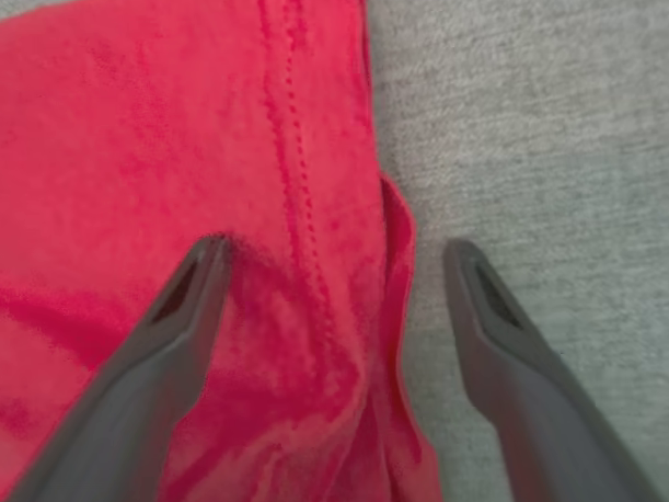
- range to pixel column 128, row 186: 4.6 inches
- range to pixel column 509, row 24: 3.5 inches
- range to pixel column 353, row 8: 3.6 inches
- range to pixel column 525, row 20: 3.5 inches
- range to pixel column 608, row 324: 3.8 inches
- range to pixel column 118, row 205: 4.6 inches
